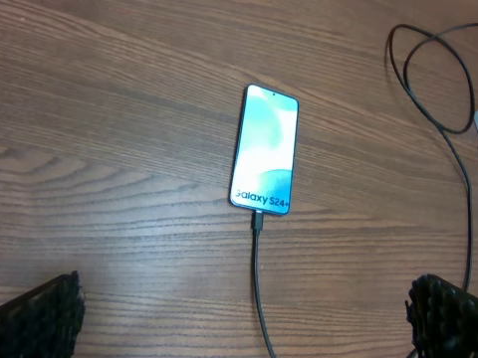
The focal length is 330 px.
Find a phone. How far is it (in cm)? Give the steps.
Pixel: (266, 149)
Edge pixels: (237, 145), (294, 153)
Apparent span = sqrt((294 - 237)^2 + (153 - 145)^2) = 58 px
Physical span: about 7.3 cm
Distance = focal length * physical span / apparent span = 330 * 7.3 / 58 = 41.5 cm
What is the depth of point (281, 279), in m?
0.37
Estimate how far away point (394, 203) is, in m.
0.46
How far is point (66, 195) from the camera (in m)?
0.31
